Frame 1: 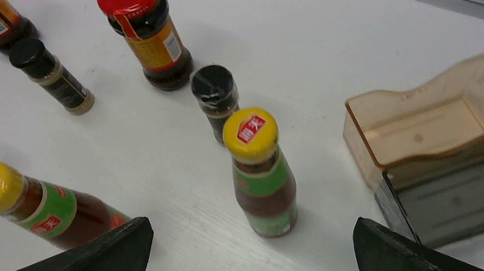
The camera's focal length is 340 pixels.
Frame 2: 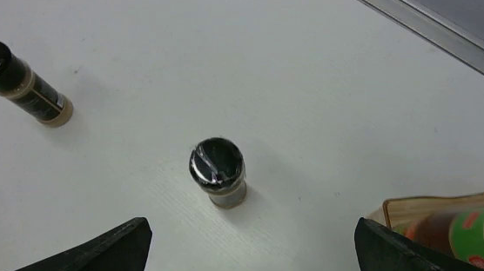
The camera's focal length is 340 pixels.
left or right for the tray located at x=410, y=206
right
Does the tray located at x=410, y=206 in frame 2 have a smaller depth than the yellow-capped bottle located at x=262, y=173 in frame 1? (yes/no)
no
